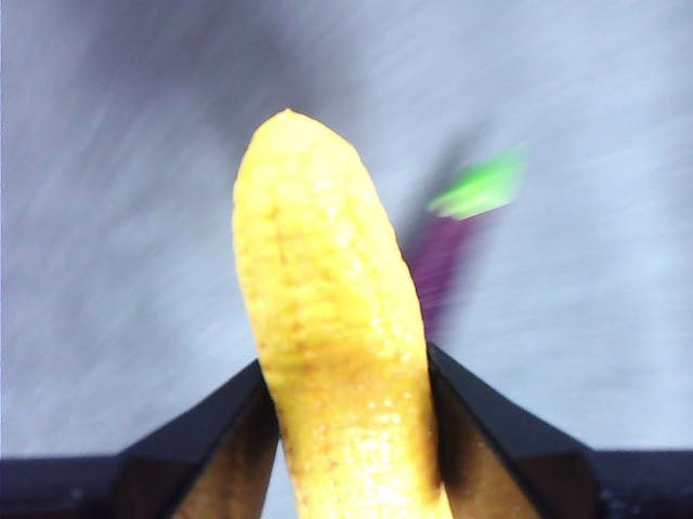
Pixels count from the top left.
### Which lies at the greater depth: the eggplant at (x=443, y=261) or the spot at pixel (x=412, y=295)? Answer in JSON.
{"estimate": "eggplant at (x=443, y=261)"}

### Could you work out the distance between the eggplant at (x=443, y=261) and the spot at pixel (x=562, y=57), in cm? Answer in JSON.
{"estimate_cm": 13.5}

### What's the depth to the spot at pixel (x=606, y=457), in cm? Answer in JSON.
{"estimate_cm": 9.4}

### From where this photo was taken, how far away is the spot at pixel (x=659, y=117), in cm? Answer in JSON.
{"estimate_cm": 29.4}

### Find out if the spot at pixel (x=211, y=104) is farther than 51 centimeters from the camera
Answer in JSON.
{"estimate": false}

